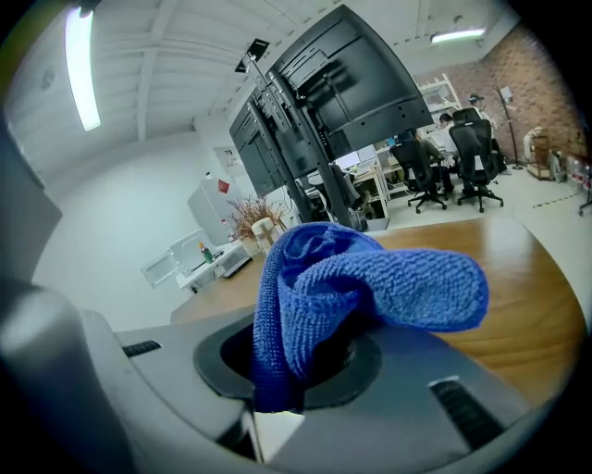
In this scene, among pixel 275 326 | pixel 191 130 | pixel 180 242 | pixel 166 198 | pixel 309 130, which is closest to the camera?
pixel 275 326

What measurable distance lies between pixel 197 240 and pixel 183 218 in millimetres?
1010

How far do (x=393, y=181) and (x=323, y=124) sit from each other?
9.455 feet

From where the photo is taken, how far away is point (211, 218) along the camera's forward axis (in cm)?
151.7

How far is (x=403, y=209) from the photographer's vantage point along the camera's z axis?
72.04 inches

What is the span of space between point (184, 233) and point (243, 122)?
156.8 cm

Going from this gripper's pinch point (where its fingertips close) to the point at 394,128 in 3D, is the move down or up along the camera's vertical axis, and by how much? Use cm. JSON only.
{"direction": "up", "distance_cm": 43.2}

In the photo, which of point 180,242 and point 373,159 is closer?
point 180,242

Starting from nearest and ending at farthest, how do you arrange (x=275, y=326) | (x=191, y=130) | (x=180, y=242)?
(x=275, y=326) < (x=180, y=242) < (x=191, y=130)

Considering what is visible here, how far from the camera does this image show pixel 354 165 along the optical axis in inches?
89.81

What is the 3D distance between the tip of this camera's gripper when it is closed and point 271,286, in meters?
0.039

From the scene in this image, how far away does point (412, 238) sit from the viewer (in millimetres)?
267

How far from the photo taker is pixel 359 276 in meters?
0.065

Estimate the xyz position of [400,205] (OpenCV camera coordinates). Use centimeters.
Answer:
(180.8, -49.2, 197.2)

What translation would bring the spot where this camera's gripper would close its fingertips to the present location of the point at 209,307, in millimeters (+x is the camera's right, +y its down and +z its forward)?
(-266, 185, 283)

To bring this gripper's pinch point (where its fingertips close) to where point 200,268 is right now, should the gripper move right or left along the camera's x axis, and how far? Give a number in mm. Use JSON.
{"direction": "left", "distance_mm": 672}

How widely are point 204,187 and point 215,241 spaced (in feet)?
2.248

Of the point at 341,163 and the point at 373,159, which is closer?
the point at 373,159

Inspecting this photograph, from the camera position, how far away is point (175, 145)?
1.521 m

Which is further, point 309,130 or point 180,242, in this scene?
point 180,242

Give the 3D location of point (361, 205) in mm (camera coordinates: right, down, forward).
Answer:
(991, -440, 1883)

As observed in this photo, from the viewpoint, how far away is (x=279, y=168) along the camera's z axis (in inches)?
26.24

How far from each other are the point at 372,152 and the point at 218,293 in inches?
110.73

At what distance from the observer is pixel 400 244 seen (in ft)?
0.891

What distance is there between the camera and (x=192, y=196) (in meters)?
1.525

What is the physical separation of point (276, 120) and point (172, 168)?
1.922 m

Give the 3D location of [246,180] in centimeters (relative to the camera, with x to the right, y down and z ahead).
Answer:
(-78.9, -92.9, 223.3)
